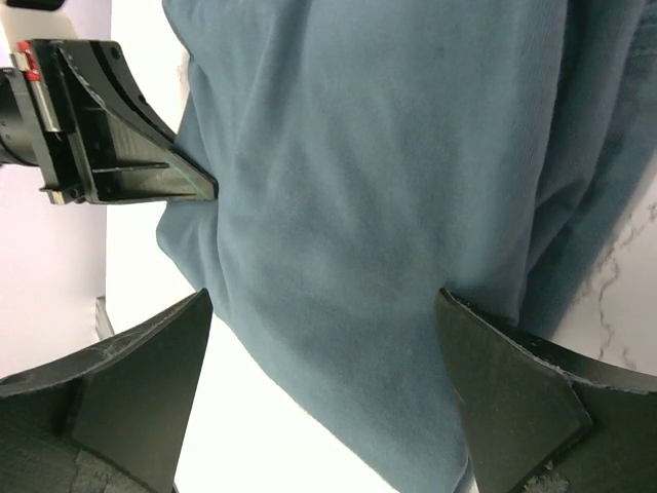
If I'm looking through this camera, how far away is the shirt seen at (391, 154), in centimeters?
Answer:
15.2 centimetres
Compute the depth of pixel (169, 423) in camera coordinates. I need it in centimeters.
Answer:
11.1 centimetres
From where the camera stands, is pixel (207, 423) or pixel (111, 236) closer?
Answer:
pixel (207, 423)
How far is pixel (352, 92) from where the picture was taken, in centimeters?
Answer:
15.9 centimetres
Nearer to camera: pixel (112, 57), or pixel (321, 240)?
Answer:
pixel (321, 240)
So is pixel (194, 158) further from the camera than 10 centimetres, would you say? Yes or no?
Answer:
yes
